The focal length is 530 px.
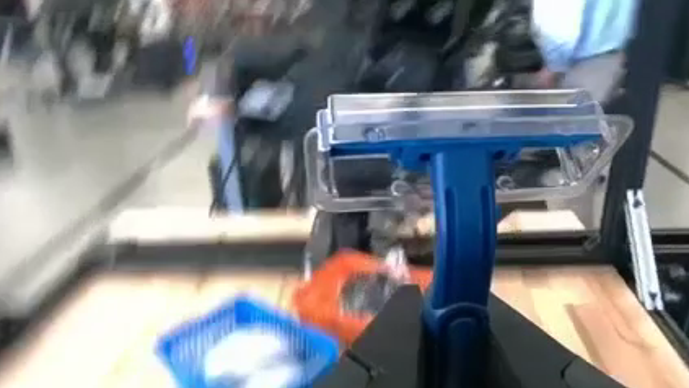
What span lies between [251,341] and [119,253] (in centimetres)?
37.6

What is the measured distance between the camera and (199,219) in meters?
0.886

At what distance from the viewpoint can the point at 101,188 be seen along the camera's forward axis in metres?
3.569

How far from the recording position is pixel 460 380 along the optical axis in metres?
0.082

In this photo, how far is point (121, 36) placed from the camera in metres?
4.836

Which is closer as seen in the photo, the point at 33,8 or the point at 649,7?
the point at 649,7

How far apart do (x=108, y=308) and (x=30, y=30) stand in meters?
4.896

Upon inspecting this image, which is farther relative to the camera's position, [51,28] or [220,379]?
[51,28]

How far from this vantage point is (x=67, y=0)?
4714 millimetres

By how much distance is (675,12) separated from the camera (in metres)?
0.583

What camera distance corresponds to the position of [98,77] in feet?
16.069

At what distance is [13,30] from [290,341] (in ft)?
17.042

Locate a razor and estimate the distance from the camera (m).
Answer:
(460, 160), 0.082 m

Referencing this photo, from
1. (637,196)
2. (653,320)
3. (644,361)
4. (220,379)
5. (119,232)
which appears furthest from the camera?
(119,232)

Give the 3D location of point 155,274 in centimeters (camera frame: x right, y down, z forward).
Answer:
(-26.3, 11.5, 76.2)

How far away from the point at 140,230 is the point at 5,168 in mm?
3798

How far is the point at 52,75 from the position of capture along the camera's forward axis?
484.0 centimetres

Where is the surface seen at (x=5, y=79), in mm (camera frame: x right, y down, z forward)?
(-2844, -958, 4786)
